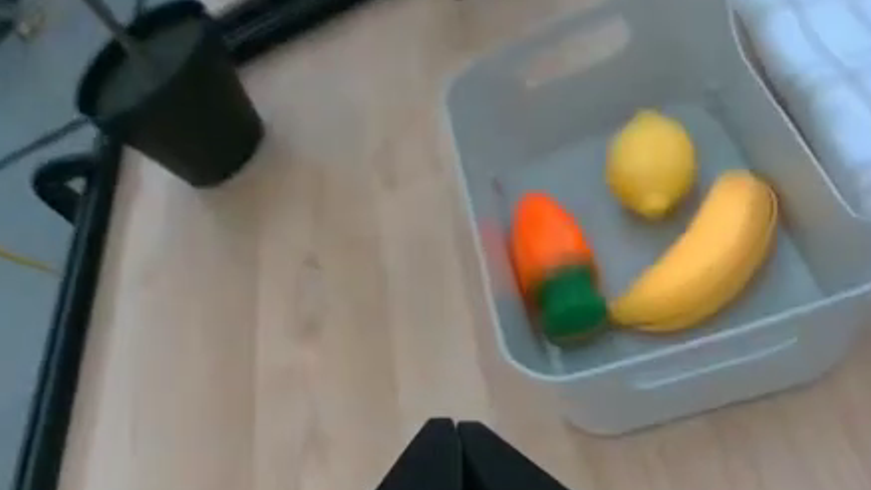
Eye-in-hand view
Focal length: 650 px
If the yellow banana were knocked directly away from the orange carrot, would it slide toward the right or left edge of the picture?
Right
Would a block dropped immediately to the image-right of the yellow banana crowd the space between the yellow banana and the orange carrot?
No
To set a sponge in the same half of the image as the round yellow lemon, should the robot put it in the right or left half?
Right
Left or right: which direction should I push the round yellow lemon to close its gap with the photo's centre line?
Left
